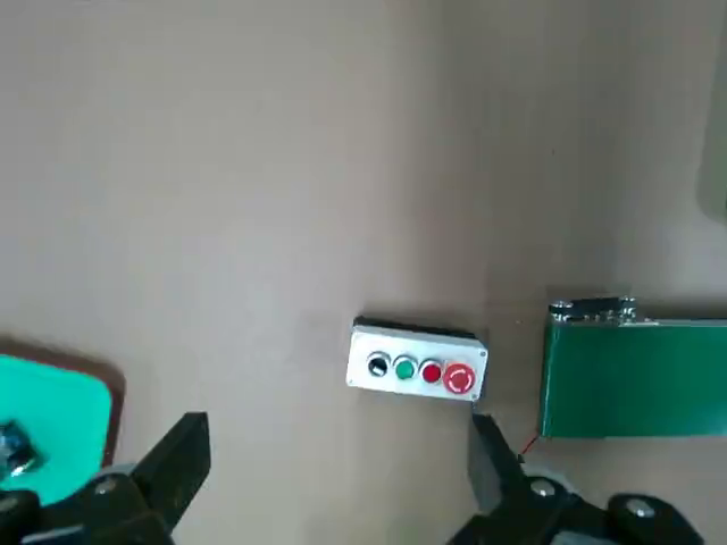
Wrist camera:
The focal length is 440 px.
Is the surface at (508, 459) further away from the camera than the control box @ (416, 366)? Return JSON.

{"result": false}

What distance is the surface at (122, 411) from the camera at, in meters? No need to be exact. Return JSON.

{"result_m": 0.62}

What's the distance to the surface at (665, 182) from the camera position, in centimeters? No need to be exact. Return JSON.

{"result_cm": 58}

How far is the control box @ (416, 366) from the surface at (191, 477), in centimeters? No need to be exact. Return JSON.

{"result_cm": 43}

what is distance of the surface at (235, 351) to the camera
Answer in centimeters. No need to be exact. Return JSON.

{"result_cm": 61}

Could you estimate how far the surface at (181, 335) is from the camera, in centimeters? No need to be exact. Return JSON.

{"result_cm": 60}

